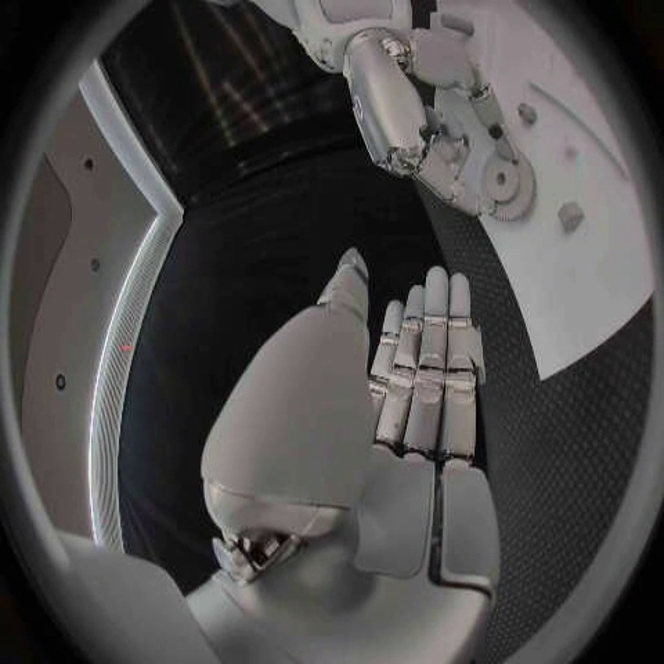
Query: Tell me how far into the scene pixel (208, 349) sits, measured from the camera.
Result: 755 millimetres.
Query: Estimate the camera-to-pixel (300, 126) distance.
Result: 1068 millimetres.
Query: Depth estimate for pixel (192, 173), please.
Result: 1126 millimetres.
